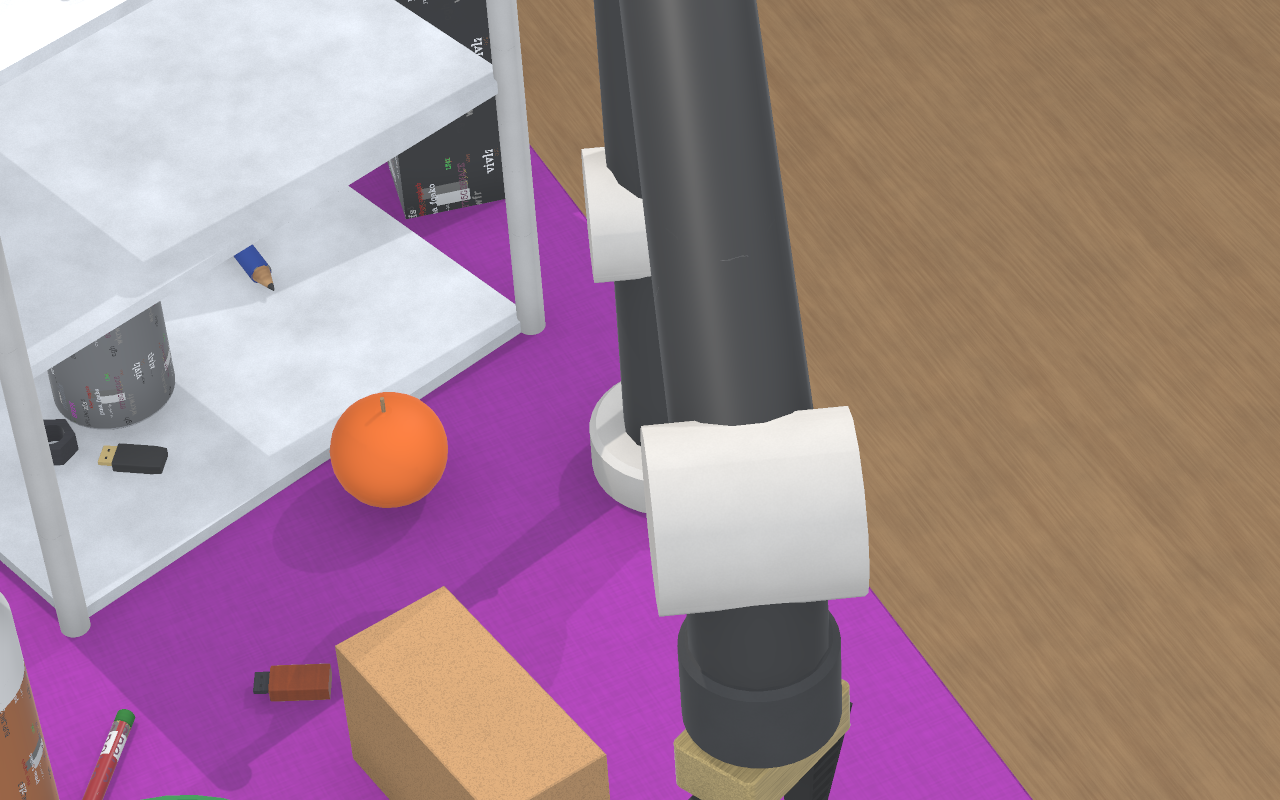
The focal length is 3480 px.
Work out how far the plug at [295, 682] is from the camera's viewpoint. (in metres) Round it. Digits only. 1.9
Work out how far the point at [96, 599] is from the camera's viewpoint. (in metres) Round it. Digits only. 2.0
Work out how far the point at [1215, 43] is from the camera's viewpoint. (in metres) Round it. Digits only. 3.6
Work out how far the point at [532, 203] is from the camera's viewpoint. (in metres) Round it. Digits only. 2.1
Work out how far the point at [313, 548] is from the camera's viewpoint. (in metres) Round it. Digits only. 2.0
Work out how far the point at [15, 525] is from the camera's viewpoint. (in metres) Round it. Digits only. 2.0
